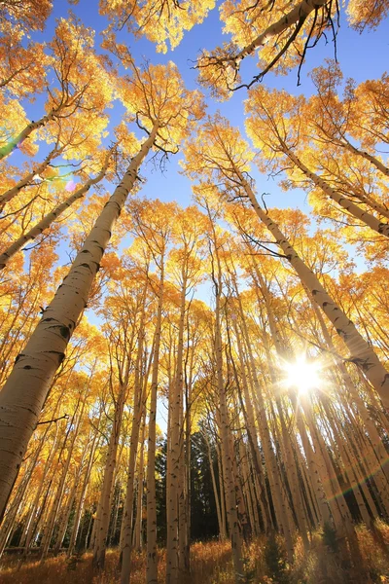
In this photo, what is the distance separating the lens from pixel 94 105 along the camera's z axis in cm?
769

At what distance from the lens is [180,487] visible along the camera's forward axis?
5.78 metres

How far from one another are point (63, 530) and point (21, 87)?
16.4m

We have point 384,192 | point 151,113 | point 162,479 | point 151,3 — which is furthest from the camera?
point 162,479

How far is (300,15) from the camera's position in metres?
2.28

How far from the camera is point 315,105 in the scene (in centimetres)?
765

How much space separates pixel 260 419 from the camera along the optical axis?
6.08m

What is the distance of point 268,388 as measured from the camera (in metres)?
9.58

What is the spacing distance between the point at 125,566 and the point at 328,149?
10.8m

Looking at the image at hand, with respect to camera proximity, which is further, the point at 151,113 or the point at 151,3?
the point at 151,113

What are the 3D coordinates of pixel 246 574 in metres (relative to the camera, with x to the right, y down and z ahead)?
(0.66, 3.61, 3.32)

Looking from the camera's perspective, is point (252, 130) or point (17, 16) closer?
point (17, 16)

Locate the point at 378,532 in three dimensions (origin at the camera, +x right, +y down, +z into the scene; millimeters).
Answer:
(4471, 5839, 6305)

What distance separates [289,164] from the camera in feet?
25.3

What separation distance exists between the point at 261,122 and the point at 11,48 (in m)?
6.60

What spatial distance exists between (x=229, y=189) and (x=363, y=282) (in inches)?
283

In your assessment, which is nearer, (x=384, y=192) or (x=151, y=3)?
(x=151, y=3)

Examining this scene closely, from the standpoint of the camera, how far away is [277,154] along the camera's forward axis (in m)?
7.57

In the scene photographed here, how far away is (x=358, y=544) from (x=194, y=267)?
6.90 meters

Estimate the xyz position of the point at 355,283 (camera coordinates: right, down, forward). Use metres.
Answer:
(6.18, -0.32, 9.98)

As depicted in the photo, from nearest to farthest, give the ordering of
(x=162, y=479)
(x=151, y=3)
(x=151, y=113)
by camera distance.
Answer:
(x=151, y=3), (x=151, y=113), (x=162, y=479)

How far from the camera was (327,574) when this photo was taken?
384 cm

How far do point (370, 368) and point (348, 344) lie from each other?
1.15ft
